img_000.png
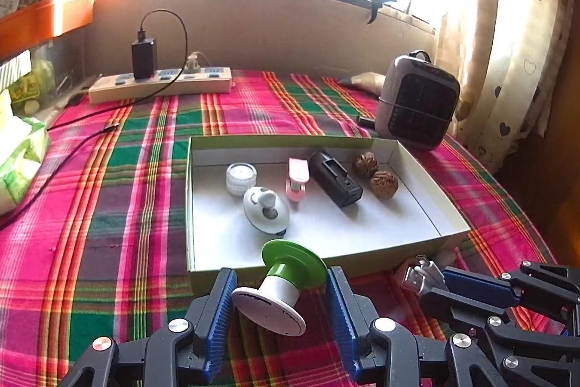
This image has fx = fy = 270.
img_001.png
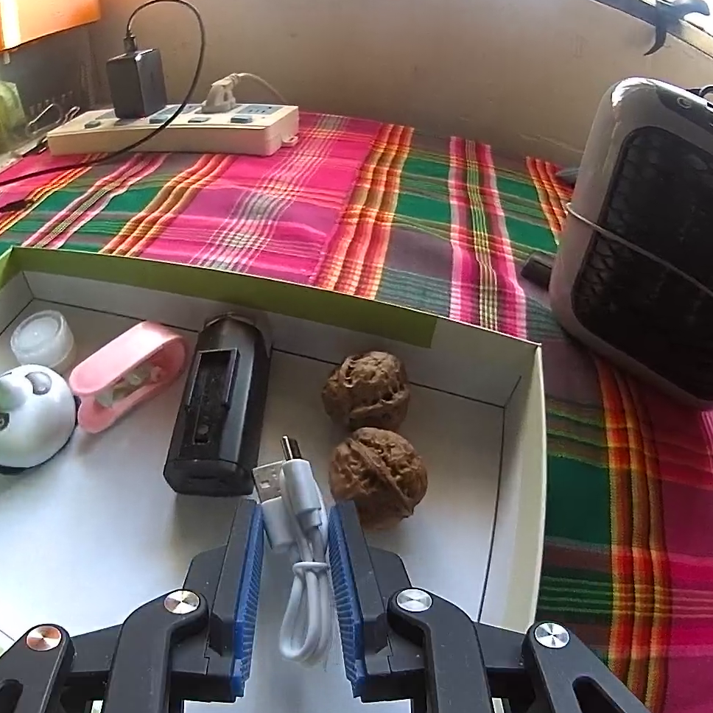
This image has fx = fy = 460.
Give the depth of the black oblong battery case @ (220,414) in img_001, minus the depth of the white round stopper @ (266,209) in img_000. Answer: -0.062 m.
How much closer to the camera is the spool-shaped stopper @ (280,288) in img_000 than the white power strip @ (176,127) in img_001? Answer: 0.221 m.
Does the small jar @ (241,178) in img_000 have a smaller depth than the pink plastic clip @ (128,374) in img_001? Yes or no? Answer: No.
